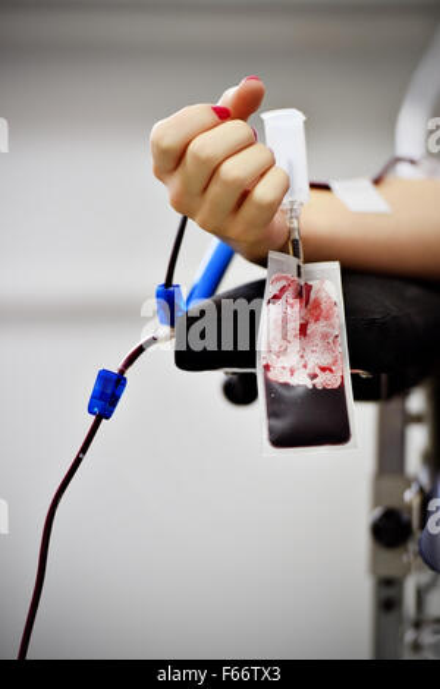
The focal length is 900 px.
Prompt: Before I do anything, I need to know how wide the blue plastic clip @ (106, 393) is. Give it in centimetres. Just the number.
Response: 1.9

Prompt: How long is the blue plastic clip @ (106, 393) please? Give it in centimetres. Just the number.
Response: 3.0

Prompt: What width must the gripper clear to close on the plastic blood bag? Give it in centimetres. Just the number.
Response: 5.5

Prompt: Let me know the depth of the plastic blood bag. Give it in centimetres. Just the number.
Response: 56.1

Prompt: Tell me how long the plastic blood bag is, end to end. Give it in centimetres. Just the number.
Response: 11.8

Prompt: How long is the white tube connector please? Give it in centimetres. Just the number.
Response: 6.0

